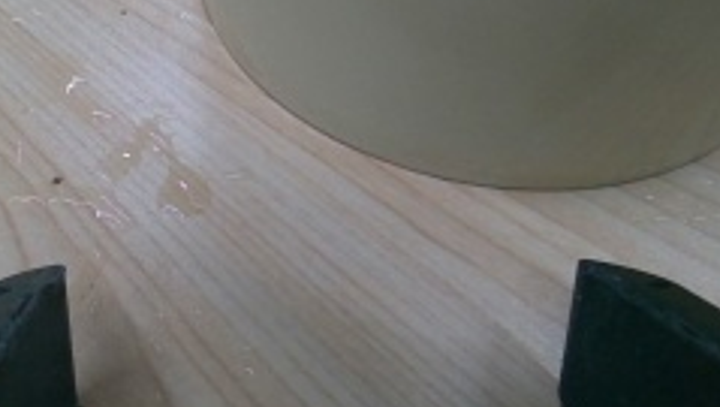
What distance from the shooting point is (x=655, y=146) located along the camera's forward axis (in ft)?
0.404

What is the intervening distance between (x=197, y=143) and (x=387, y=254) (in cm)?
4.3

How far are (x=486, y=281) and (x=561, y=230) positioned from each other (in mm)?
18

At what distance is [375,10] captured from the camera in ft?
0.335

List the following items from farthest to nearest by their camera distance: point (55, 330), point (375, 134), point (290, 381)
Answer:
point (375, 134) > point (290, 381) > point (55, 330)

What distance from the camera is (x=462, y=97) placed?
11.0 centimetres

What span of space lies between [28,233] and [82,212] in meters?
0.010

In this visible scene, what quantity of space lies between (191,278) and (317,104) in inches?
1.60

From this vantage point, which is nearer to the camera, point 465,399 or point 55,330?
point 55,330

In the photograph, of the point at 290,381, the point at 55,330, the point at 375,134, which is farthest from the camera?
the point at 375,134

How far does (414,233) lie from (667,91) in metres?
0.045

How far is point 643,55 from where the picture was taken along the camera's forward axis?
10.2 centimetres

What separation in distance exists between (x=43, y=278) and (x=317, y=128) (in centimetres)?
6.6

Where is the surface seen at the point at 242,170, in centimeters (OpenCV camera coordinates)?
(-2.2, -0.6, 12.3)

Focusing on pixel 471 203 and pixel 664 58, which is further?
pixel 471 203

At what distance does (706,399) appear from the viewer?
7.0cm

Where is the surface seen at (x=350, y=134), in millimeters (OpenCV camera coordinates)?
(-2, -13, 126)

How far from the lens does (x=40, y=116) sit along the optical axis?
125mm

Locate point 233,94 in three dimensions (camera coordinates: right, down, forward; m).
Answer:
(-0.026, -0.022, 0.133)

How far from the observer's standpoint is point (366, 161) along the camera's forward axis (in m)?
0.128

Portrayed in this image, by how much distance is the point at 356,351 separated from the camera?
4.18 inches

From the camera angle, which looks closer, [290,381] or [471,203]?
[290,381]

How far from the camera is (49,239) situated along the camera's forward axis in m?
0.110
